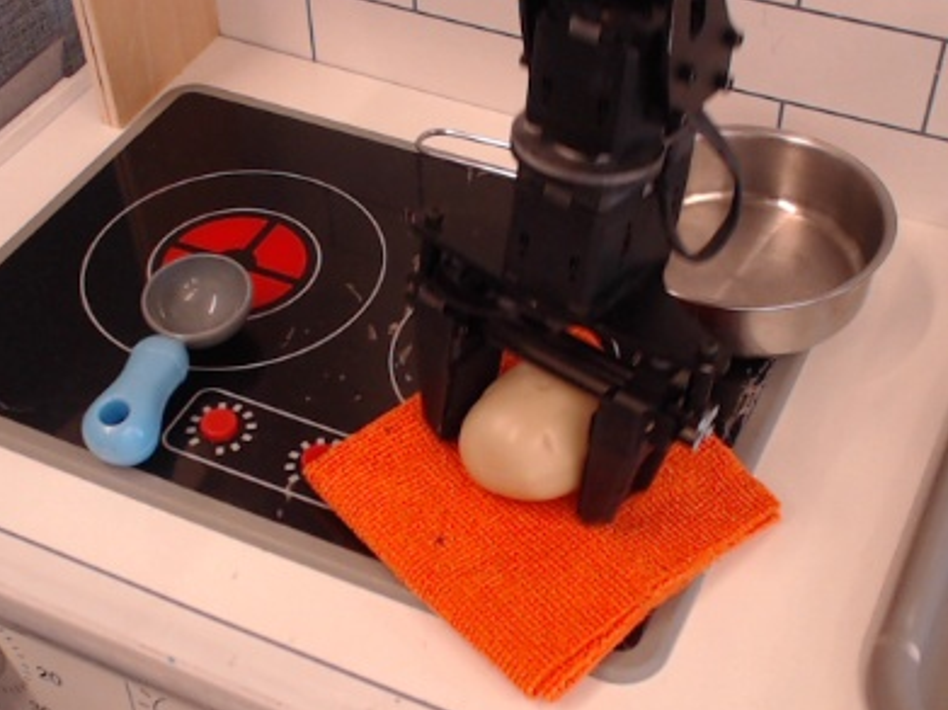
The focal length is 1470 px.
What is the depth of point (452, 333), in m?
0.421
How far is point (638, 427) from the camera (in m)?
0.390
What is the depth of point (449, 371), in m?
0.431
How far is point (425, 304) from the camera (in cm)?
42.0
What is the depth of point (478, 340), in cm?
44.2
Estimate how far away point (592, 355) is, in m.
0.407
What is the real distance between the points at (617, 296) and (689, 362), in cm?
3.1
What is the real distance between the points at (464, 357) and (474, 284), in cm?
2.2
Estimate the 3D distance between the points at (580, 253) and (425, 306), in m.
0.060
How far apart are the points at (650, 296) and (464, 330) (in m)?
0.058
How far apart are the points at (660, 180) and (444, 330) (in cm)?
7.6
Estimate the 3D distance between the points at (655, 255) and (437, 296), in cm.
6.2
